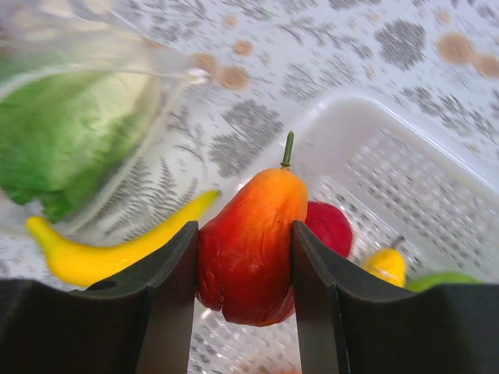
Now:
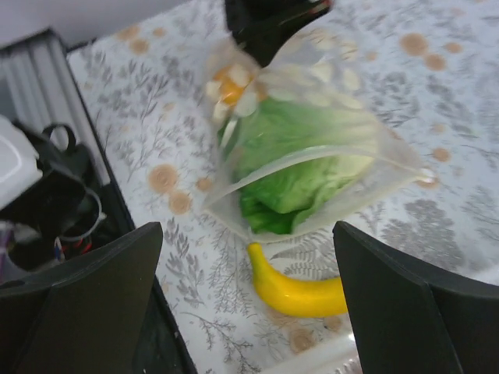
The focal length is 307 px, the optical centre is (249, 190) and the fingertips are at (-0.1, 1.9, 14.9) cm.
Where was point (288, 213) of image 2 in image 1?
[68, 185]
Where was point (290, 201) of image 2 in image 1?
[59, 173]
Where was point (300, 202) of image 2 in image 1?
[75, 167]
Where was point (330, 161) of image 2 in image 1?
[85, 106]
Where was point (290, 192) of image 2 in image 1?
[54, 163]
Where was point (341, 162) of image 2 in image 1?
[101, 102]
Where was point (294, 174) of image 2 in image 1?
[45, 141]
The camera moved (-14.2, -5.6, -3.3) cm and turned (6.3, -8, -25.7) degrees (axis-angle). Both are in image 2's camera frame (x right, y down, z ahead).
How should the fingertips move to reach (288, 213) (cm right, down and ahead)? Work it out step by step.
In image 1: (68, 185)
Lens distortion: small
With the camera's turn undone = (68, 185) rotated by (-6.3, 8, 25.7) degrees = (133, 154)
Disparity in x = 133 - 288 = -155 px
Pixels from centre = 133 - 249 = -116 px
Depth = (focal length * move right - pixels from centre * move ahead) / disparity = (307 * (-14.2) - (-116) * (-3.3)) / (-155) = (-4359.4 - 382.8) / (-155) = -4742.2 / (-155) = 30.6 cm
Right of the camera = (x - centre x) * depth / focal length = (288 - 249) * 30.6 / 307 = 3.9 cm
Down from the camera = (y - centre y) * depth / focal length = (213 - 190) * 30.6 / 307 = 2.3 cm
From the fingertips = (right, down, depth) - fingertips = (3.9, 2.3, 30.6) - (-0.1, 1.9, 14.9) = (4.0, 0.4, 15.7) cm
If I closed now, would that point be between the fingertips? no
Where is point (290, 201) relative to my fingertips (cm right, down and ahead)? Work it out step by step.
In image 1: (59, 173)
Lens distortion: small
With the camera's turn undone = (59, 173) rotated by (-6.3, 8, 25.7) degrees = (131, 140)
Disparity in x = 131 - 290 = -159 px
Pixels from centre = 131 - 249 = -118 px
Depth = (focal length * move right - pixels from centre * move ahead) / disparity = (307 * (-14.2) - (-118) * (-3.3)) / (-159) = (-4359.4 - 389.4) / (-159) = -4748.8 / (-159) = 29.9 cm
Right of the camera = (x - centre x) * depth / focal length = (290 - 249) * 29.9 / 307 = 4.0 cm
Down from the camera = (y - centre y) * depth / focal length = (201 - 190) * 29.9 / 307 = 1.1 cm
From the fingertips = (right, down, depth) - fingertips = (4.0, 1.1, 29.9) - (-0.1, 1.9, 14.9) = (4.1, -0.8, 15.0) cm
If I closed now, would that point be between the fingertips? no
